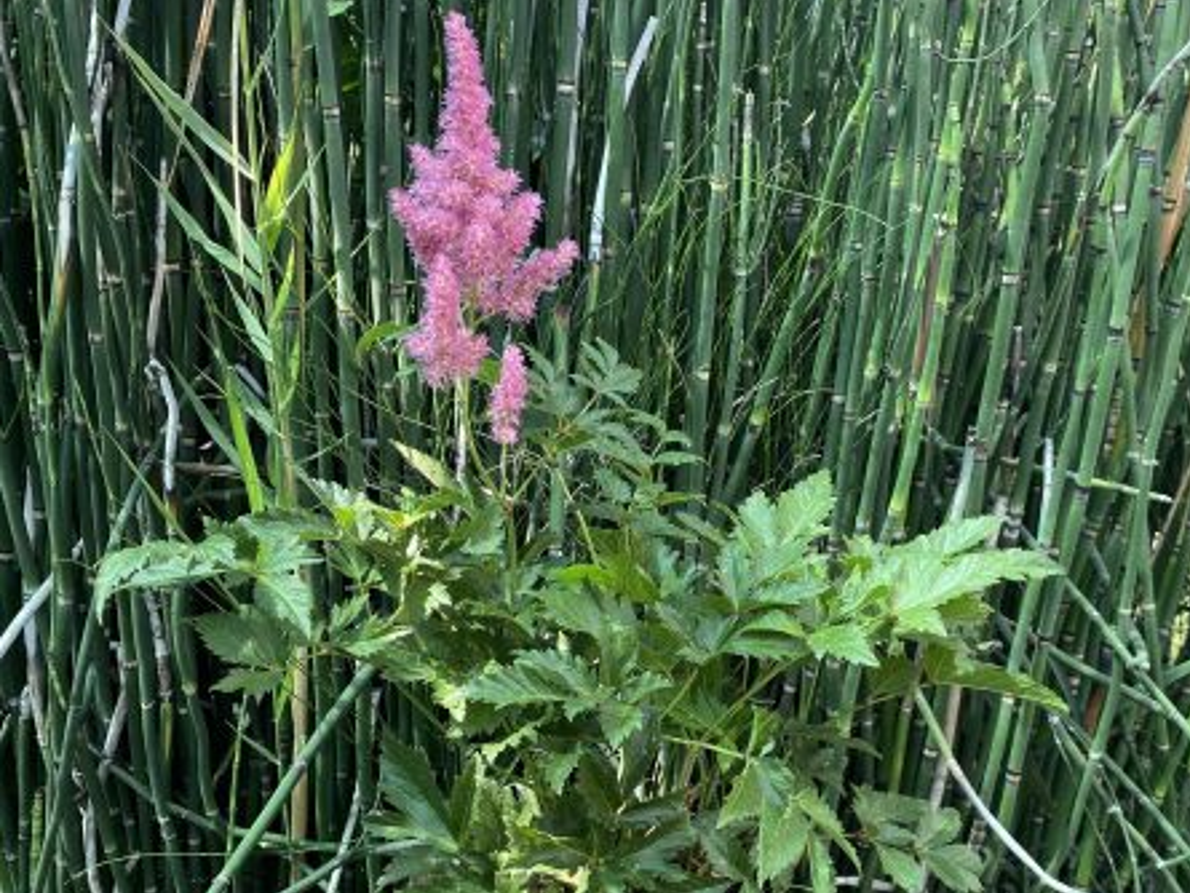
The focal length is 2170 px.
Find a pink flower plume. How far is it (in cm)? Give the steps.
Position in the image: (471, 233)
Opposite edges: (455, 14), (498, 437)
Size in the image = sqrt((498 - 455)^2 + (437 - 14)^2) = 425 px
Real size ≈ 29.7 cm
Depth = focal length * real size / size in the image = 2170 * 29.7 / 425 = 151.6 cm
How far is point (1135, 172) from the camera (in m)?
1.76
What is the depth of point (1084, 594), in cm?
196.9
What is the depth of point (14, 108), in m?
1.90
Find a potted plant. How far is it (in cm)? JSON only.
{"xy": [597, 685], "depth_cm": 151.0}
